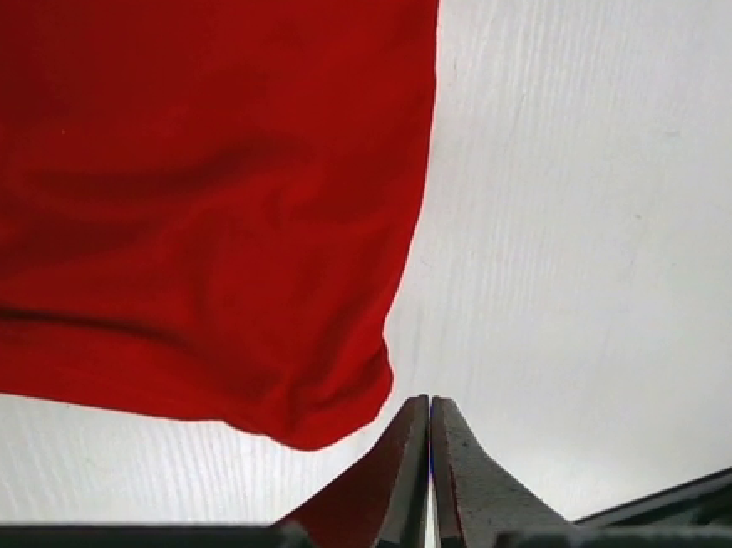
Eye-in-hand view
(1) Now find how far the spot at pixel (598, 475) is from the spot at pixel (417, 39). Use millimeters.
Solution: about 317mm
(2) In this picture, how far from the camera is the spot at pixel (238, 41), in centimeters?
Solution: about 21.3cm
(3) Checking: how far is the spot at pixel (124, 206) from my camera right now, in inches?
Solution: about 8.6in
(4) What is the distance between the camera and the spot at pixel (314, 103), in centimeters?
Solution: about 23.0cm
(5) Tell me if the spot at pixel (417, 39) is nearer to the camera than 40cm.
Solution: yes
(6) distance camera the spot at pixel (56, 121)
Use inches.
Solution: about 7.9in
